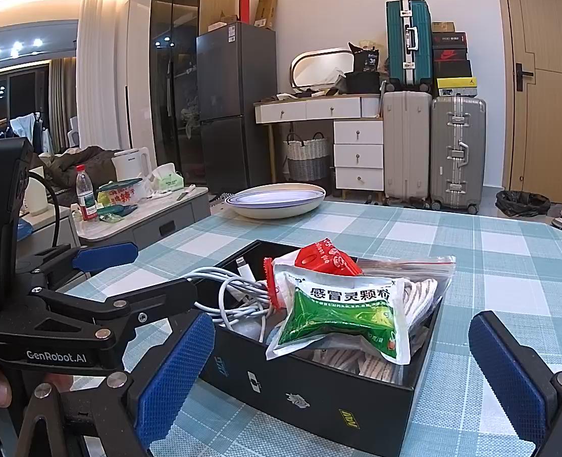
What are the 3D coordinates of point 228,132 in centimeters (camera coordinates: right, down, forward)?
(-44.7, -77.9, 244.8)

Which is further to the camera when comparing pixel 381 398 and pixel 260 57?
pixel 260 57

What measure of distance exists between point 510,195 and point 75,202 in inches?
73.71

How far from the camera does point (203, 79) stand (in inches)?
95.91

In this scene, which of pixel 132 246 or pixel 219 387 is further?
pixel 132 246

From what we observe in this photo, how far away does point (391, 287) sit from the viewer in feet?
0.610

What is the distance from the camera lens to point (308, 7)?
2.196 meters

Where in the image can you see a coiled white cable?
(237, 297)

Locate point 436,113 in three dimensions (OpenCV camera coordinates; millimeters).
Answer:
(918, -707, 1619)

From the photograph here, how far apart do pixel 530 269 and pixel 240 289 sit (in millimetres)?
356

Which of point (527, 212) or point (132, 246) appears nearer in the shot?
point (132, 246)

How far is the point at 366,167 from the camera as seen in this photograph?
6.563 feet

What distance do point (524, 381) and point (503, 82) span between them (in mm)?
2463

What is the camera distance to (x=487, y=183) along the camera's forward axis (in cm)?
199.2

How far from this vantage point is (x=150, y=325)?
11.95 inches

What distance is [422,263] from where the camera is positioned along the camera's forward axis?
197mm

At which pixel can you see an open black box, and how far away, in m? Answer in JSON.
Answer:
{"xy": [306, 398], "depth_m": 0.157}

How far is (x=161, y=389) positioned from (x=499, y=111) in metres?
2.489

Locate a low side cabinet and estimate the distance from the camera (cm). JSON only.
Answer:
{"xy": [150, 222], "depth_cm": 105.9}

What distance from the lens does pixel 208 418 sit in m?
0.191
